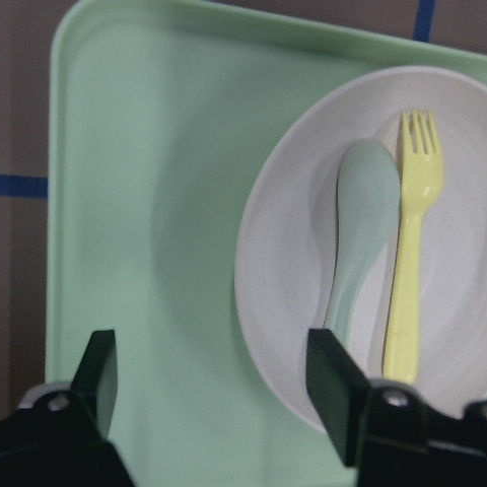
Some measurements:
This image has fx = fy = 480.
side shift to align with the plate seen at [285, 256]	Right 1.6 inches
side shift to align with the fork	Right 4.3 inches
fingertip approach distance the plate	3.2 inches
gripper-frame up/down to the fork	Up 2.4 inches
